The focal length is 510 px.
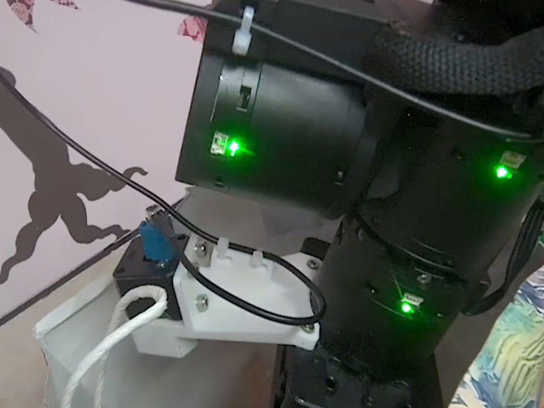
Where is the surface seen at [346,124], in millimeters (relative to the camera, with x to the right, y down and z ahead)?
(22, -22, 157)

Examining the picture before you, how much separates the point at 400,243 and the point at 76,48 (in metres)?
0.562

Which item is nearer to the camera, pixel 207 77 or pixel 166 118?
pixel 207 77

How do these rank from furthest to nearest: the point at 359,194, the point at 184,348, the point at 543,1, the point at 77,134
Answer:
the point at 77,134
the point at 184,348
the point at 359,194
the point at 543,1

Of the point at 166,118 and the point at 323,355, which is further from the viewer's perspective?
the point at 166,118

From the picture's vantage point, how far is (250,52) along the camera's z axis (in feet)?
0.486

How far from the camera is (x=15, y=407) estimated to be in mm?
502

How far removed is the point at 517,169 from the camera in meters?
0.160

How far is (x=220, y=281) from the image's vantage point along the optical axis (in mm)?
227

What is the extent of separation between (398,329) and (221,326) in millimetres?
72

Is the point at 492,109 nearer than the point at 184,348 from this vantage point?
Yes

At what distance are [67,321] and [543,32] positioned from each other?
23.3 cm

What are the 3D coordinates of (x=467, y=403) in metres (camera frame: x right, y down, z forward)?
(0.064, 0.062, 0.176)

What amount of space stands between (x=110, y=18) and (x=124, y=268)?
49.7 cm

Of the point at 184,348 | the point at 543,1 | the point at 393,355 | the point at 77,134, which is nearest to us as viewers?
the point at 543,1

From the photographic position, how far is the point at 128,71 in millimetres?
681

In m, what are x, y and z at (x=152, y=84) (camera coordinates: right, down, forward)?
(-0.172, -0.159, 0.710)

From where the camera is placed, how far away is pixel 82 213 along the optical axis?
68.8cm

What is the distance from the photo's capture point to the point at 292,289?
0.757ft

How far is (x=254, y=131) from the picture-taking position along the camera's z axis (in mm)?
155

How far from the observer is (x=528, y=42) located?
136 millimetres

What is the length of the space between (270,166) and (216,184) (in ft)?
0.061

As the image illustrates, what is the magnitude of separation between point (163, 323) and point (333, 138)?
115 millimetres
